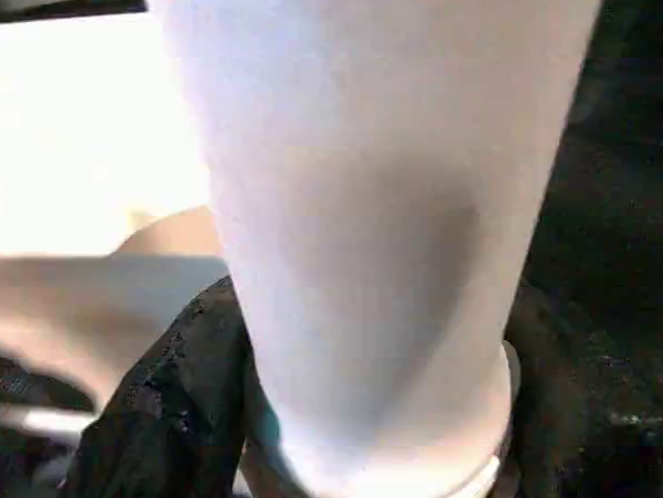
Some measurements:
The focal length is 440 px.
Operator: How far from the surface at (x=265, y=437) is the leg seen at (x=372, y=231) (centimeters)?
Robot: Looks like 4.9 cm.
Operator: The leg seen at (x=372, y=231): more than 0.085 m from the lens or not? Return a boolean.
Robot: false
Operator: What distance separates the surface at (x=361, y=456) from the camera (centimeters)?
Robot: Looks like 7.0 cm.
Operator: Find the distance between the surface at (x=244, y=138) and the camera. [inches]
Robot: About 1.7 in.
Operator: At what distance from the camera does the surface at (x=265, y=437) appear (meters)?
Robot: Looks like 0.076 m.
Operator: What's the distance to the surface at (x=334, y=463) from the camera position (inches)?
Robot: I'd estimate 2.8 in.
